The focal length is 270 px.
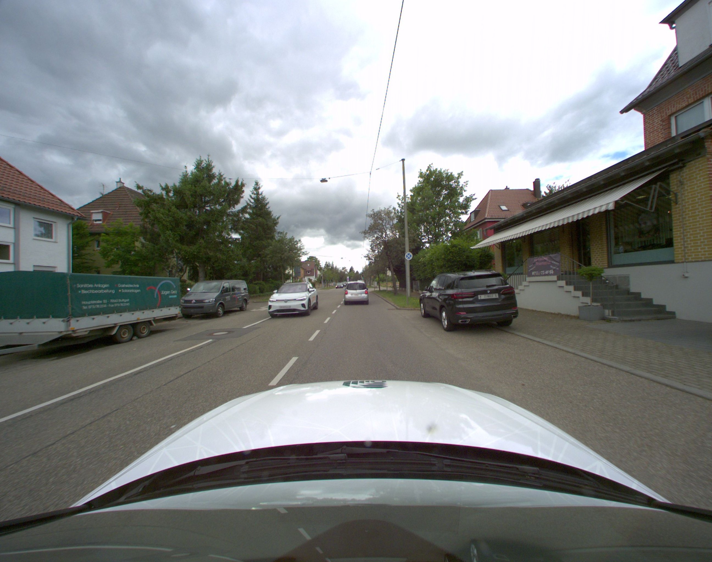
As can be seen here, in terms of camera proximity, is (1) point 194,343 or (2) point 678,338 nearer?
(2) point 678,338

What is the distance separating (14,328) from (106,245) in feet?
62.9

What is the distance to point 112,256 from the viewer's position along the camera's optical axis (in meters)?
20.9

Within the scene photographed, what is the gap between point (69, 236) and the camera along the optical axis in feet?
57.2

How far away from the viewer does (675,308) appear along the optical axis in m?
7.21

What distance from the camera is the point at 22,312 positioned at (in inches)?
252

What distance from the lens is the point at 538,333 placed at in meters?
6.76

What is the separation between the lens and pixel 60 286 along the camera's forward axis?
649cm

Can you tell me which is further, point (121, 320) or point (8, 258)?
point (8, 258)

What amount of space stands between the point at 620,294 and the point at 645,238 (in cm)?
221

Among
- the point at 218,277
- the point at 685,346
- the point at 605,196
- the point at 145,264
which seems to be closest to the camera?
the point at 685,346

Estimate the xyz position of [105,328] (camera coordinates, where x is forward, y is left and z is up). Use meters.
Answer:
(7.38, 7.06, -1.34)

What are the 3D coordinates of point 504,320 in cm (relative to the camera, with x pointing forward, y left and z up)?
(783, -423, -119)

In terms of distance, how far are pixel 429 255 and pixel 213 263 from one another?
18.5m

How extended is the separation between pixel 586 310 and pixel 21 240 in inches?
1048

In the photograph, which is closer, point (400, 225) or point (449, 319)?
point (449, 319)

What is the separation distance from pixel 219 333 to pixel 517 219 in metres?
15.0

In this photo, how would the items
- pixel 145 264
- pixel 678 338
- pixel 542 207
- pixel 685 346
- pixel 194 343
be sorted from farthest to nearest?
pixel 145 264 > pixel 542 207 > pixel 194 343 > pixel 678 338 > pixel 685 346

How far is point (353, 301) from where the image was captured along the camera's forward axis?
677 inches

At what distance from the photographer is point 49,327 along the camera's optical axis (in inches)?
253

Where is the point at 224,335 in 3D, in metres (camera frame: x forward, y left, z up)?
(8.58, 4.41, -1.79)

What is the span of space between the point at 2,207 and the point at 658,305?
2853 centimetres

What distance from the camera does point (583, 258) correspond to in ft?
35.0
